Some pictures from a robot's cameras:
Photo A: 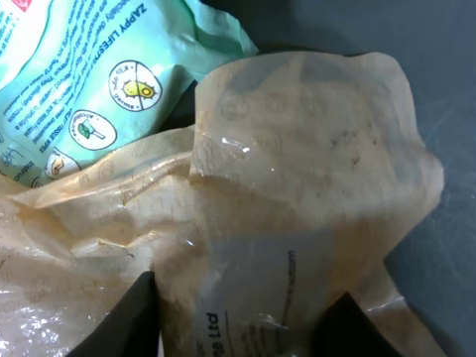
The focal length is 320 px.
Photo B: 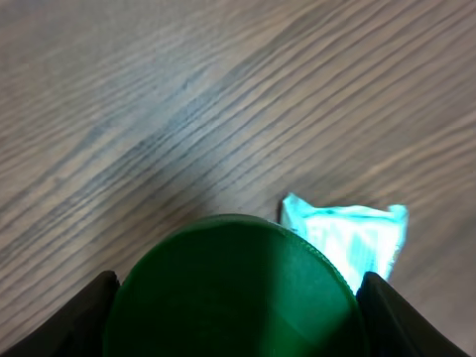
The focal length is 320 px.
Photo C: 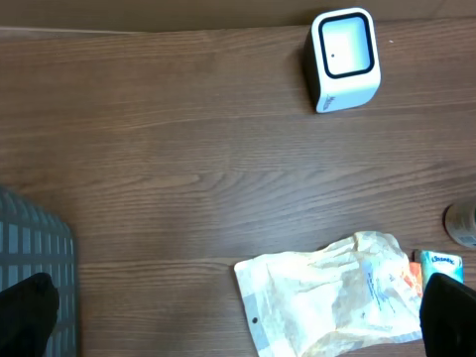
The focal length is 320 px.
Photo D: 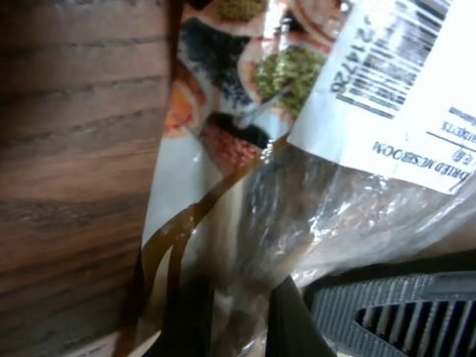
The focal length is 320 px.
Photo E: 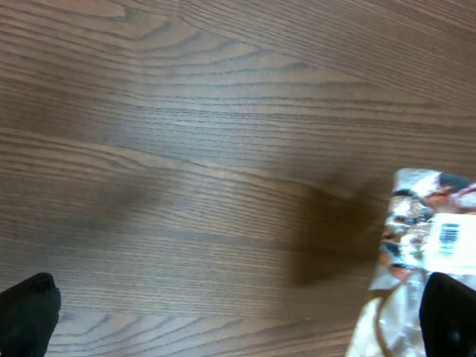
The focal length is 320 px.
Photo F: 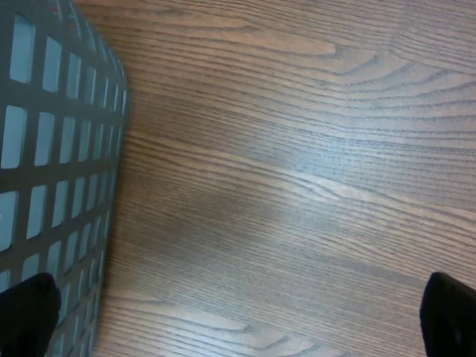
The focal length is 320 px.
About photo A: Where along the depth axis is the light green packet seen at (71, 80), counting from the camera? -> Approximately 3.3 in.
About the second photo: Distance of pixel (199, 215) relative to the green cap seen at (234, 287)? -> Approximately 5.5 in.
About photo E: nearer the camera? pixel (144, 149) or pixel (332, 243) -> Pixel (144, 149).
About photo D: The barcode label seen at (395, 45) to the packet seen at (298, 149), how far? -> Approximately 1.2 in.
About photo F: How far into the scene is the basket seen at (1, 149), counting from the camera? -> Approximately 4.9 in.
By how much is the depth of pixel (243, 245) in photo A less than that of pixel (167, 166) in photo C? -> 16.2 in.
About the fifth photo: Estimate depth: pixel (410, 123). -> Approximately 15.7 in.
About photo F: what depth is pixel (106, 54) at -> Approximately 8.9 in.
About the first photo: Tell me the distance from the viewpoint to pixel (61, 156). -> Approximately 3.7 in.
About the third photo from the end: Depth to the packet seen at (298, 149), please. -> Approximately 3.2 in.
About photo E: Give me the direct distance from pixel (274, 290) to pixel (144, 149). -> Approximately 8.4 in.
